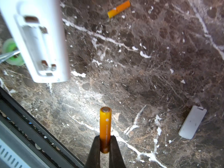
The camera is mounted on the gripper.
### How far should the jaws open to grab the small white cover strip located at (192,122) in meters?
0.027

### What's the span of the small white cover strip located at (192,122) along its longest direction in meters?
0.063

